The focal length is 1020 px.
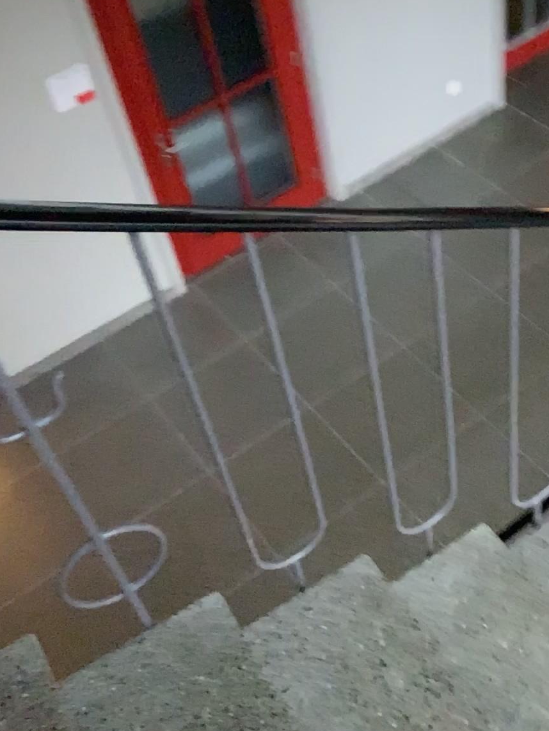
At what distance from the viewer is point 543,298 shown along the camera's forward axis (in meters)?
1.77

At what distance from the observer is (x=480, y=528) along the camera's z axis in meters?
2.10

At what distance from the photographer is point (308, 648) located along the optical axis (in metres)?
1.87

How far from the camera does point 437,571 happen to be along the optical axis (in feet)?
6.75

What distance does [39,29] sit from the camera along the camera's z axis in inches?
193

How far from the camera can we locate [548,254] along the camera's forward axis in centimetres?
171

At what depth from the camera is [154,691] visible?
1.68 meters

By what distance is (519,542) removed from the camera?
7.17 feet

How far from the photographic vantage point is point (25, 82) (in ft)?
16.5
